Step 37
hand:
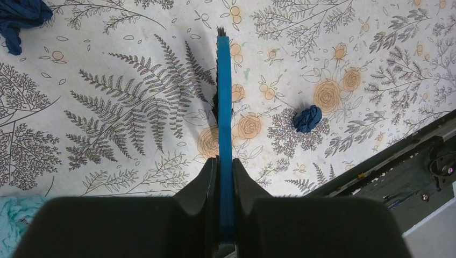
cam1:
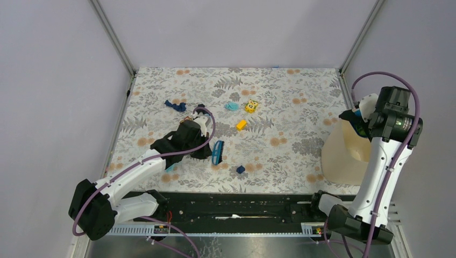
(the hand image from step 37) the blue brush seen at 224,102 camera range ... 15 centimetres
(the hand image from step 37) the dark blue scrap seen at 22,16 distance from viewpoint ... 17 centimetres
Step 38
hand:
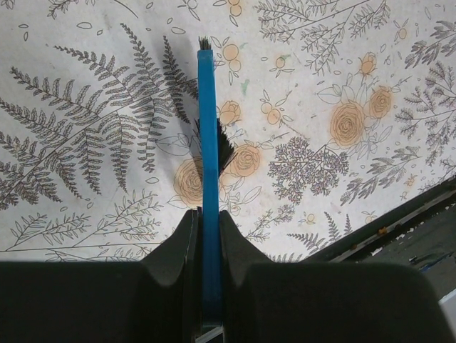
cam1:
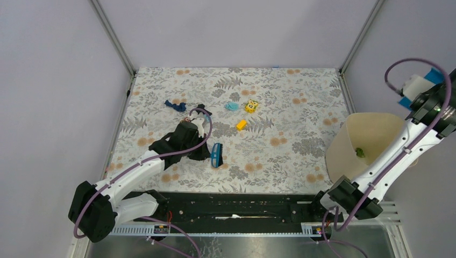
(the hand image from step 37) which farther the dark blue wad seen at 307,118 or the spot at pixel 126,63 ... The dark blue wad seen at 307,118
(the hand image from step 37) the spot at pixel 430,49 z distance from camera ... 32 centimetres
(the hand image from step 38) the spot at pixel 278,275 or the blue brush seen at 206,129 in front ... The spot at pixel 278,275
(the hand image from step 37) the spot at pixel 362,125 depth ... 31 centimetres
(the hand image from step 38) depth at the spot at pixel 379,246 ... 33 centimetres
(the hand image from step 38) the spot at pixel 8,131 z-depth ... 18 centimetres
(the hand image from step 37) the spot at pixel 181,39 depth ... 22 centimetres
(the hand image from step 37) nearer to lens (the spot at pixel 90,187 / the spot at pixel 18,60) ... The spot at pixel 18,60
